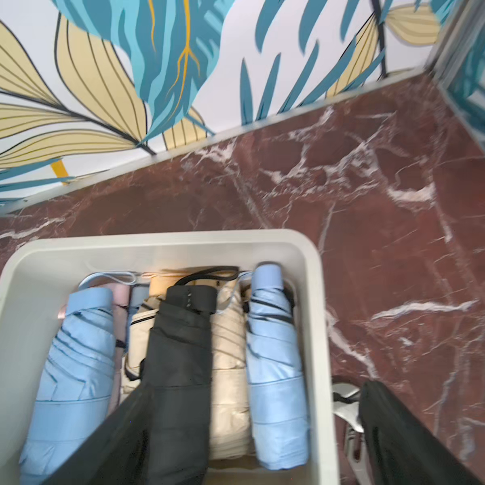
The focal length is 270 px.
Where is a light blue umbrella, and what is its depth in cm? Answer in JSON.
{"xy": [274, 367], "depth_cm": 21.9}
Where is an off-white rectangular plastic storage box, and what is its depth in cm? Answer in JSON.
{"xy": [48, 266], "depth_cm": 22.9}
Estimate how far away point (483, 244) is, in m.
0.306
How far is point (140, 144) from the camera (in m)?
0.408
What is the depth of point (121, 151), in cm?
40.8
